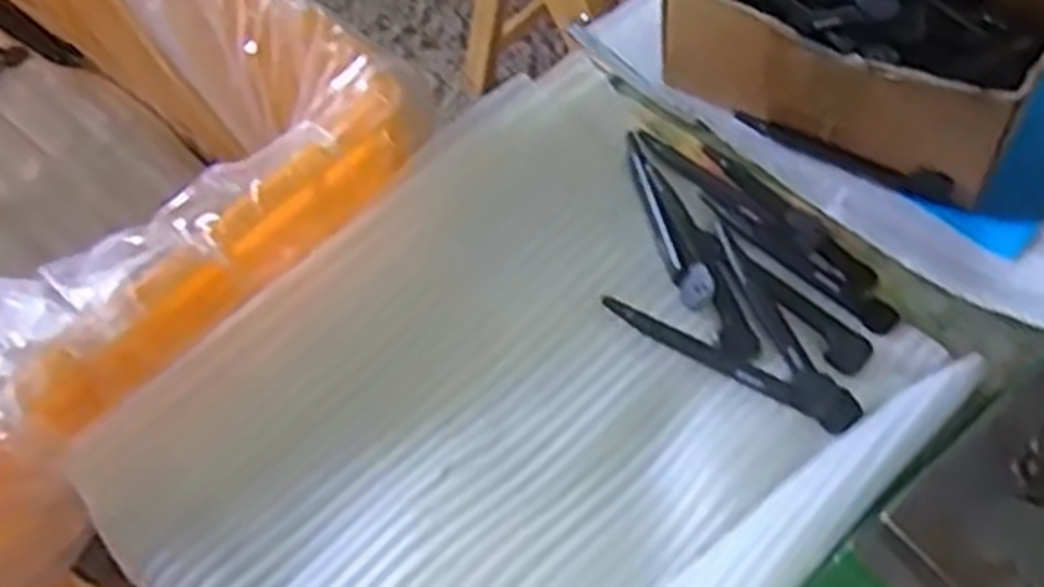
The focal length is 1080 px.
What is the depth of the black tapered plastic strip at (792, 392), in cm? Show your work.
Edges: (605, 297), (851, 426)
Actual size ≈ 11.0 cm
Size in the image = √((851 - 605)² + (426 - 297)²) = 278 px
Depth = focal length · actual size / size in the image = 1080 · 11.0 / 278 = 42.7 cm
